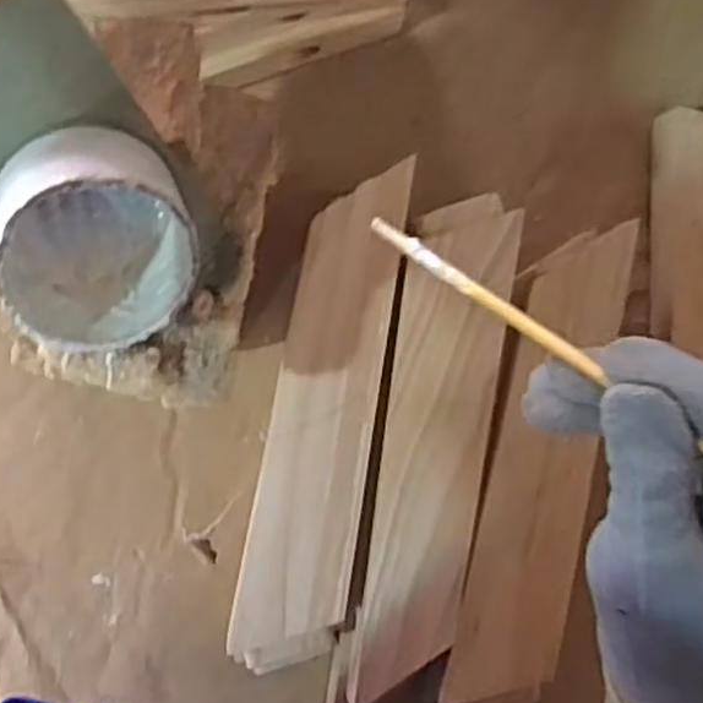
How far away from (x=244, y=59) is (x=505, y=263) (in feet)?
0.65

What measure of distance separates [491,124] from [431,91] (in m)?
0.04

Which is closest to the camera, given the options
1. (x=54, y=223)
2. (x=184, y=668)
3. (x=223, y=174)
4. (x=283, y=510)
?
(x=54, y=223)

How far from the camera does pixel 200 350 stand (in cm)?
43.8

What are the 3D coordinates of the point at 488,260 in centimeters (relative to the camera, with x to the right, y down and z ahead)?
(7.9, -5.4, 53.4)

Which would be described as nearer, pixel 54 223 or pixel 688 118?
pixel 54 223

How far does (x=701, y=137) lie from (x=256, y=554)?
1.199 ft

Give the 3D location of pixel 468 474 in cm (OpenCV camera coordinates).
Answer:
(6.8, 7.2, 53.7)

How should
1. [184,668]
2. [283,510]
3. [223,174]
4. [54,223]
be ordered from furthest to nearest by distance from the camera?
1. [184,668]
2. [283,510]
3. [223,174]
4. [54,223]

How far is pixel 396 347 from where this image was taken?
0.53 m

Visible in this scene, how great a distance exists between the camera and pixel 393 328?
53.2cm

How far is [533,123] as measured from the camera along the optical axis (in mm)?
593

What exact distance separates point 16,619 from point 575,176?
18.03 inches

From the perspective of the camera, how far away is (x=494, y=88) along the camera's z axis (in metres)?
0.59

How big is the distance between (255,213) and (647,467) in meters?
0.23

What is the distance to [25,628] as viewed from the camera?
565 mm

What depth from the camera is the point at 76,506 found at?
0.57 meters

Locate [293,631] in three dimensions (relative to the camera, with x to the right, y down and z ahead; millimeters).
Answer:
(-35, 163, 530)

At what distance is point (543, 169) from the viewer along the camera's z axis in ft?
1.95

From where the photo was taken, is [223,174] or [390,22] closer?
[223,174]

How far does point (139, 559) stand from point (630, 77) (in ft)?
1.45

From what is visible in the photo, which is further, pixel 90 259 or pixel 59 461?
pixel 59 461

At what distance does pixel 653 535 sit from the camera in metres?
0.28
